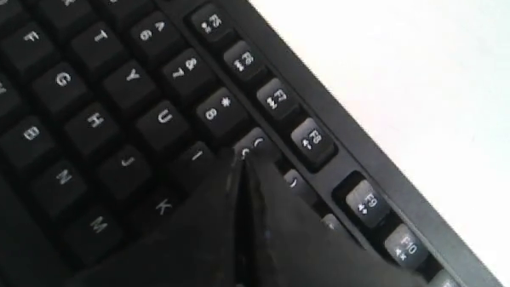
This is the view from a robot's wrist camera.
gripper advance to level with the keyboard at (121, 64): 0.048 metres
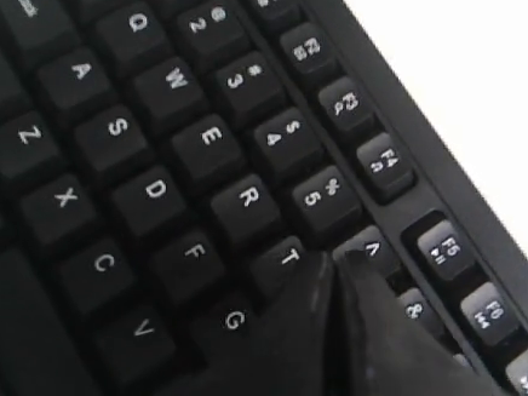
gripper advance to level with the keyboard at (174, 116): 0.053 metres
